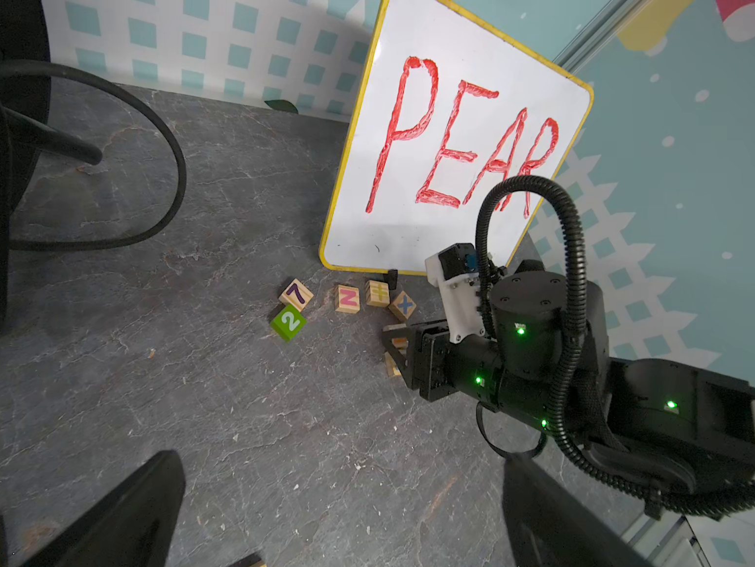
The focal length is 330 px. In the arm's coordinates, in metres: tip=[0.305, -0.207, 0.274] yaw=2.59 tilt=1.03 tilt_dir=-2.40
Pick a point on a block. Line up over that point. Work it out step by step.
Block: at (297, 295)
Going straight down, the gripper lands at: (219, 475)
Error right in the image: about 0.057 m
Error up in the image: about 0.178 m
Image right, in the arm's axes = (cos(yaw), sin(yaw)) = (cos(2.59), sin(2.59)) = (-0.852, 0.524)
Image up, in the arm's axes = (-sin(yaw), cos(yaw)) = (-0.524, -0.852)
Move = error right * image right + error up * image up = 0.057 * (-0.852, 0.524) + 0.178 * (-0.524, -0.852) = (-0.142, -0.122) m
New position = tip + move = (0.305, -0.207) + (-0.142, -0.122) = (0.163, -0.329) m
Length of the move = sqrt((-0.142)^2 + (-0.122)^2) = 0.187 m
Lined up before moving (within 0.02 m)? 0.187 >= 0.02, so no
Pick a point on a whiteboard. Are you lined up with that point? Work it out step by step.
Whiteboard: at (503, 92)
Going straight down, the gripper lands at: (219, 475)
Error right in the image: about 0.229 m
Error up in the image: about 0.371 m
Image right, in the arm's axes = (cos(yaw), sin(yaw)) = (cos(2.59), sin(2.59)) = (-0.852, 0.524)
Image up, in the arm's axes = (-sin(yaw), cos(yaw)) = (-0.524, -0.852)
Move = error right * image right + error up * image up = 0.229 * (-0.852, 0.524) + 0.371 * (-0.524, -0.852) = (-0.390, -0.196) m
New position = tip + move = (0.305, -0.207) + (-0.390, -0.196) = (-0.085, -0.403) m
Length of the move = sqrt((-0.390)^2 + (-0.196)^2) = 0.436 m
Lined up (within 0.02 m)? 0.436 >= 0.02, so no
